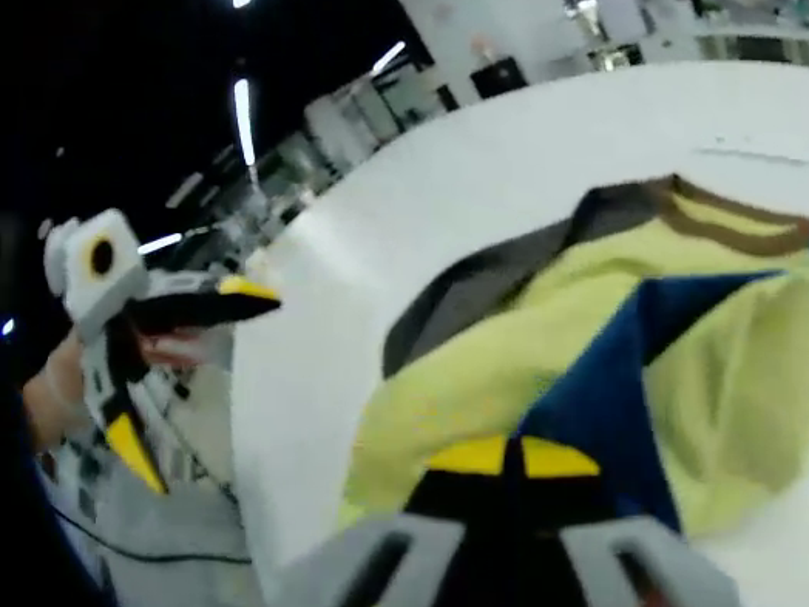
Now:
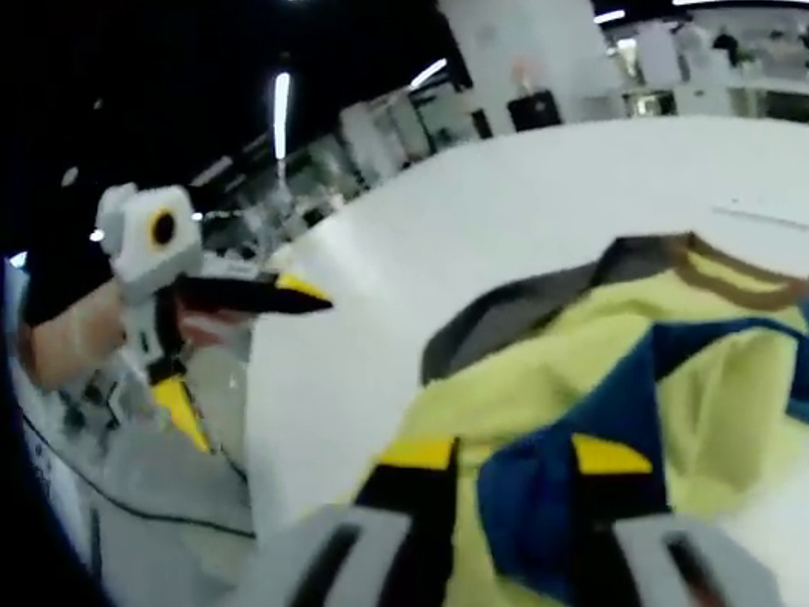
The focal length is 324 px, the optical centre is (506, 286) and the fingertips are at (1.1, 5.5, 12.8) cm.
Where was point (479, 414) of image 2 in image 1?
[444, 408]
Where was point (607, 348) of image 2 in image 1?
[587, 317]
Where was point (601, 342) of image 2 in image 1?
[580, 310]
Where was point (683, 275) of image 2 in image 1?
[671, 223]
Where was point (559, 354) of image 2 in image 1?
[532, 329]
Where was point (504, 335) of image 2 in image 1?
[470, 312]
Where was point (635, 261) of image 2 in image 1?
[613, 213]
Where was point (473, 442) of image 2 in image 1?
[437, 442]
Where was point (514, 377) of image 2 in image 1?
[481, 361]
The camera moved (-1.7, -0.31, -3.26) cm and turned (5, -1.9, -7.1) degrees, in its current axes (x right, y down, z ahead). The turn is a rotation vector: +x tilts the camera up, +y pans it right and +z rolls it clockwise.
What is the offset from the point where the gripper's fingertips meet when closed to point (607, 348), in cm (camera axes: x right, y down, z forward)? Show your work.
Match in image 1: (587, 317)
Lens distortion: too large to triangulate
Depth by eye ≈ 19.5 cm
Right of the camera ≈ 6.4 cm
Down from the camera ≈ 3.9 cm
Offset = (right, down, depth) - fingertips = (6.4, 3.9, 19.5) - (1.1, 5.5, 12.8) = (5.3, -1.6, 6.7) cm
Between the fingers? no
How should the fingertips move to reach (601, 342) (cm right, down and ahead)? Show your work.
Match in image 1: (580, 310)
Lens distortion: too large to triangulate
Depth by eye ≈ 20.0 cm
Right of the camera ≈ 6.1 cm
Down from the camera ≈ 3.5 cm
Offset = (right, down, depth) - fingertips = (6.1, 3.5, 20.0) - (1.1, 5.5, 12.8) = (5.0, -2.0, 7.2) cm
Between the fingers? no
